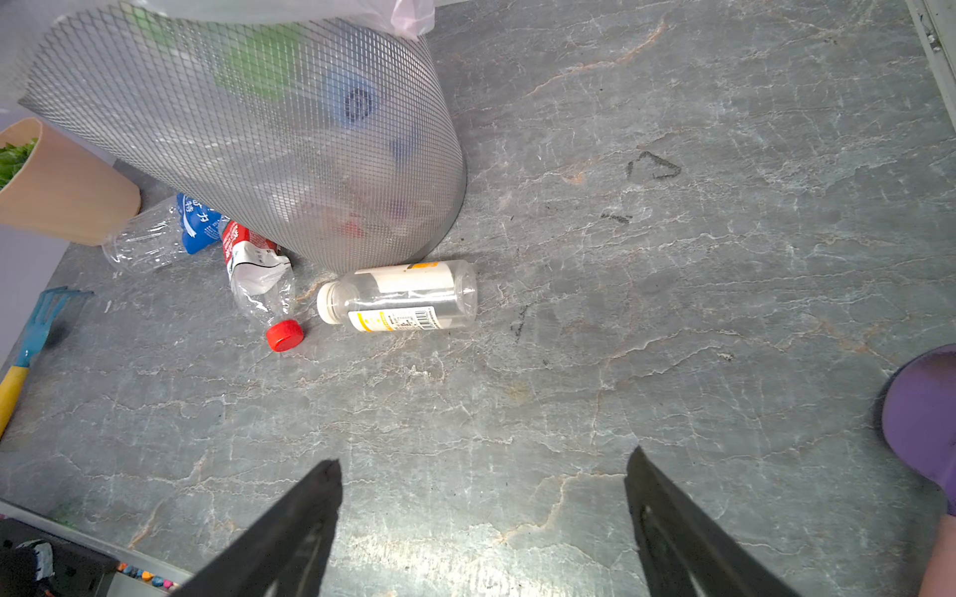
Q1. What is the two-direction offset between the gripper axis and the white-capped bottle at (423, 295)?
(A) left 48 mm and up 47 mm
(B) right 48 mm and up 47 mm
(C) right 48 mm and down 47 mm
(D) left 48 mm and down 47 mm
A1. (D)

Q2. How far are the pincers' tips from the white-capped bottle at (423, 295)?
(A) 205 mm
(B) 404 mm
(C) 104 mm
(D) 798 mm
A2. (A)

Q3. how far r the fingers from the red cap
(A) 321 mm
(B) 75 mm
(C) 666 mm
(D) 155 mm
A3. (A)

